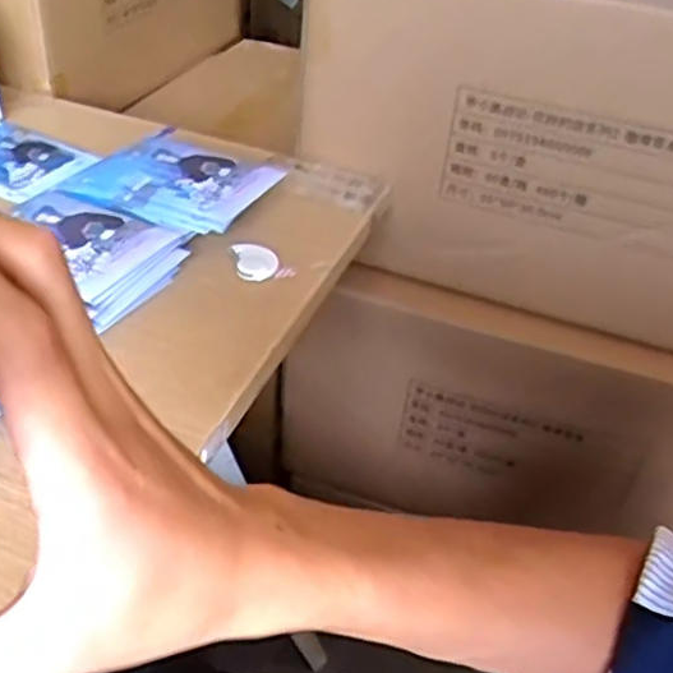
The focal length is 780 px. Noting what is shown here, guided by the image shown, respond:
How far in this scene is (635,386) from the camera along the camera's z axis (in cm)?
76.0

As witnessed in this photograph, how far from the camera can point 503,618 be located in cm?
31.6

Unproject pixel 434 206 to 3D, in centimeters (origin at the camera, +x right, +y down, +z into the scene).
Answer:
(9.6, -12.7, 77.1)

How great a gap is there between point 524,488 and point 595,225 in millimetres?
334

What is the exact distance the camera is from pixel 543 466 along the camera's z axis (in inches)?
34.16

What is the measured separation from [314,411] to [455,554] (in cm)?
61.7

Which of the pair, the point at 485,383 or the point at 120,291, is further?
the point at 485,383

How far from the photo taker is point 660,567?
1.121 feet

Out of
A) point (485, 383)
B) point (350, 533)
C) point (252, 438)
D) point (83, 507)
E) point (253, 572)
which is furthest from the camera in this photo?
point (252, 438)

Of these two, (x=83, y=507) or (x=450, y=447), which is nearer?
(x=83, y=507)

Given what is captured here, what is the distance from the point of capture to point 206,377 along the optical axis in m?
0.536

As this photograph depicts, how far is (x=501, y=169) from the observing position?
719 mm

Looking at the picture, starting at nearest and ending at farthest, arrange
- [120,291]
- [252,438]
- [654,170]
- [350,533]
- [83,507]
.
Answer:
[83,507]
[350,533]
[120,291]
[654,170]
[252,438]

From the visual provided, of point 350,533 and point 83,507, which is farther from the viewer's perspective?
point 350,533

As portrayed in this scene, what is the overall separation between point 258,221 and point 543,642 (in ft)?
1.490

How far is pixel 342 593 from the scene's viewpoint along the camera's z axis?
0.271 meters

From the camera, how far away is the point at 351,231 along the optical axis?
696 millimetres

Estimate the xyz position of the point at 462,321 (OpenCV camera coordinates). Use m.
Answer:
(0.125, -0.015, 0.784)

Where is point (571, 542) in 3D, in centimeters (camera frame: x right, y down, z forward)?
(10.5, 9.2, 35.3)

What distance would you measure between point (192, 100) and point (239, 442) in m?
0.521

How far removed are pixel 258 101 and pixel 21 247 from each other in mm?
910

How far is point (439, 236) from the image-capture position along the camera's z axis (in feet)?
2.591

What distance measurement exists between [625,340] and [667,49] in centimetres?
27.6
